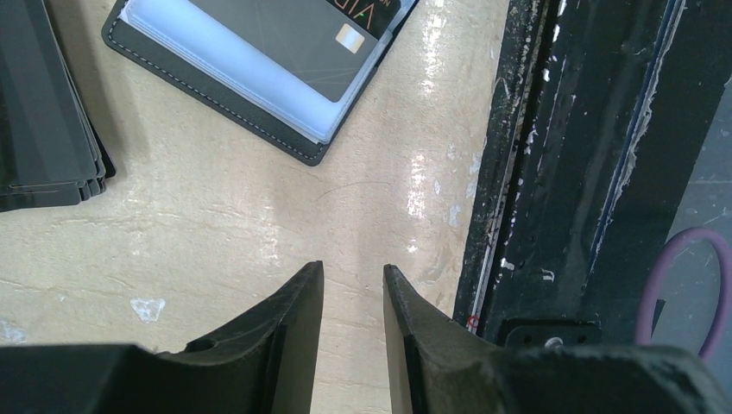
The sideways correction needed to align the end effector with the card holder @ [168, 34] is 75 millimetres to the left.
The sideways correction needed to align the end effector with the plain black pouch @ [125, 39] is 92 millimetres to the left.
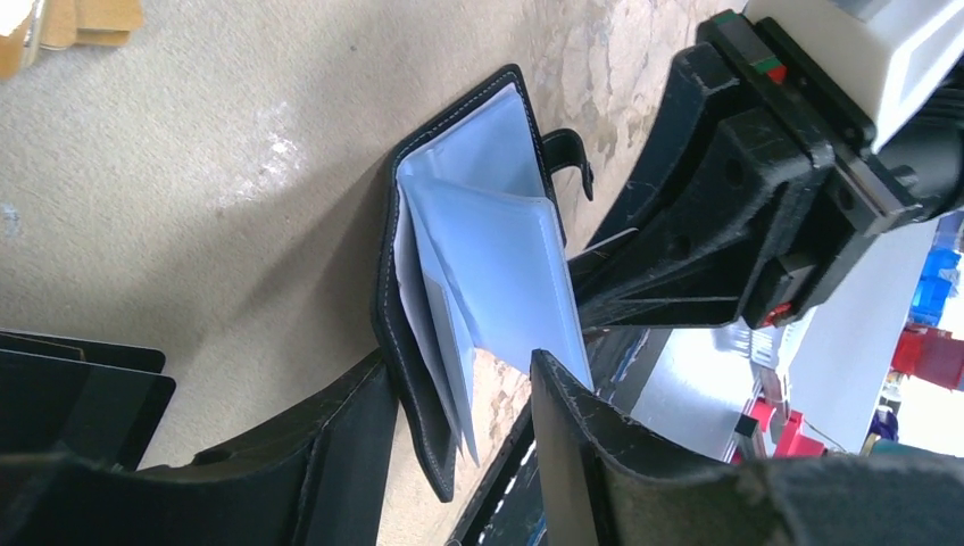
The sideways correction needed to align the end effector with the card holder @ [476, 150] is 3 millimetres to the right.
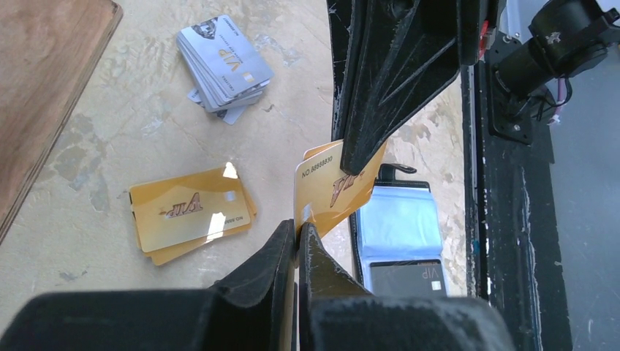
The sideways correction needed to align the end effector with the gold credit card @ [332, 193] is 17 millimetres to the right.
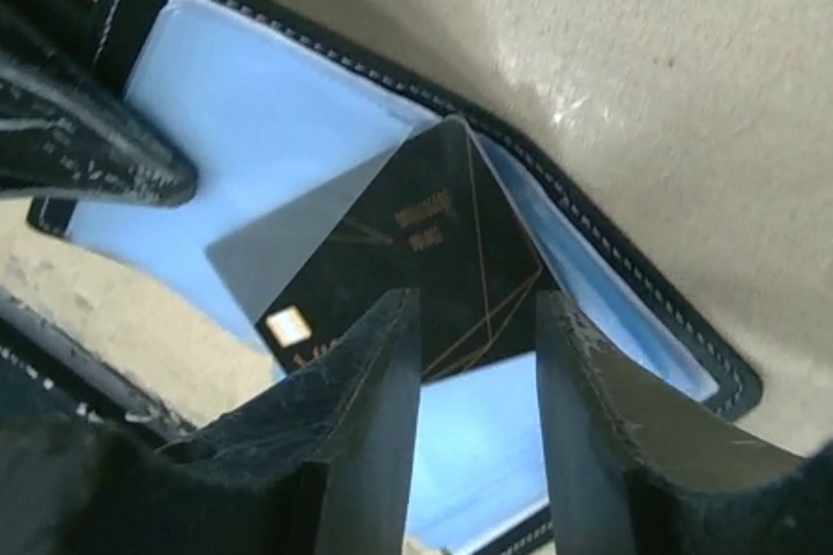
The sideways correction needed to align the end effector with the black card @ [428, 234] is 10 millimetres to the left.
